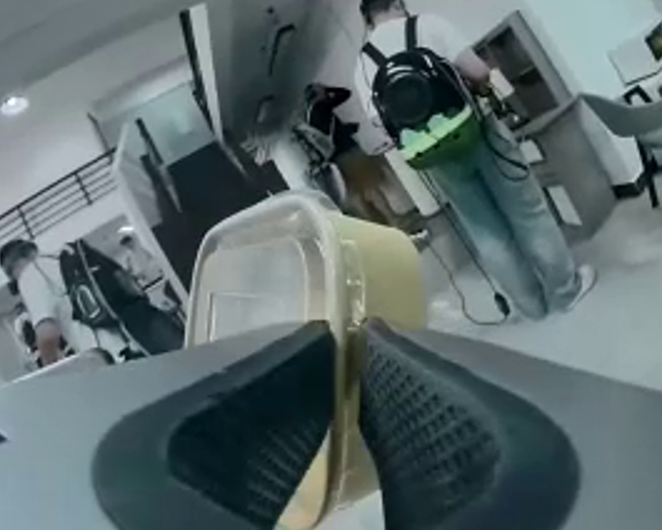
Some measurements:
Which of the two, the point at (490, 23) or the point at (630, 356), is further from the camera?
In this photo, of the point at (490, 23) and the point at (630, 356), the more distant one is the point at (490, 23).
Could you estimate how far the point at (550, 153) is from the camera in m?
The estimated depth of the point at (550, 153) from the camera is 1.84 meters.
Is distance camera to the point at (308, 38) smaller than 3 meters? Reply YES or NO.
NO
what is distance between the point at (550, 153) and the point at (490, 23)
[m]
A string stretched from the point at (550, 153) to the point at (490, 23) would measure 0.94 meters.
I need to know: is the point at (558, 256) nearer the camera than the point at (550, 193) is? Reply YES or NO.
YES
Find the real distance, not the image one, between the point at (408, 188) and the point at (308, 38). [m]
distance from the point at (408, 188) to the point at (308, 38) is roughly 2.45 meters
What's the camera's distance to the point at (408, 188) in m?
The point at (408, 188) lies at roughly 3.44 meters from the camera.
